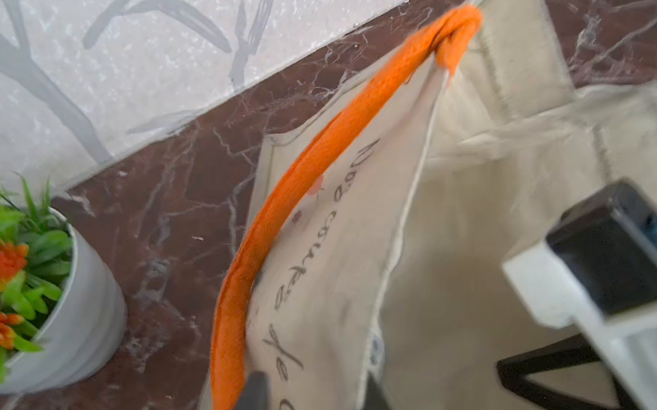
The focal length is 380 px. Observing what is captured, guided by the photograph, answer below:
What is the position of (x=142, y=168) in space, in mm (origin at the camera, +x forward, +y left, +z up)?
(457, 233, 44)

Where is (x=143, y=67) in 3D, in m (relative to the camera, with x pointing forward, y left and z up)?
(0.439, 0.227, 0.158)

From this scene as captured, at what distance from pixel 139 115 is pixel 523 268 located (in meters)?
0.480

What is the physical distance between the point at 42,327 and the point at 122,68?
0.932 feet

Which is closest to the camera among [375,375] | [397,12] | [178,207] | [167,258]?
[375,375]

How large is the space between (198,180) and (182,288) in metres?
0.123

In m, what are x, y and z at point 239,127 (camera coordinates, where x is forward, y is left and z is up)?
(0.480, 0.117, 0.095)

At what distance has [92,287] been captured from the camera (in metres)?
0.292

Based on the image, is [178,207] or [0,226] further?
[178,207]

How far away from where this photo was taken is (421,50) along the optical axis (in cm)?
13.9

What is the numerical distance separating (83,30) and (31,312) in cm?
27.7

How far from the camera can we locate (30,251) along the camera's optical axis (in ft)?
0.831

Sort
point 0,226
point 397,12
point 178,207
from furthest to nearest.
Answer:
point 397,12, point 178,207, point 0,226

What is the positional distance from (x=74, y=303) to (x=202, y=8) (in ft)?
1.098

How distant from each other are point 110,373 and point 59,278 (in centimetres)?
11.3

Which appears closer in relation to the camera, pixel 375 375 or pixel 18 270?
pixel 18 270

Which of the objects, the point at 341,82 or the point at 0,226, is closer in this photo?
the point at 0,226

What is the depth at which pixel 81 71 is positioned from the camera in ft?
1.312

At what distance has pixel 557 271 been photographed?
0.136 m

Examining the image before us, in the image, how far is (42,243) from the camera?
25.7cm

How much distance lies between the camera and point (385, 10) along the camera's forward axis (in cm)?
58.3

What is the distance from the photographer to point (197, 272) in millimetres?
389

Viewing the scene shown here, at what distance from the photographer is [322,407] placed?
9.4cm
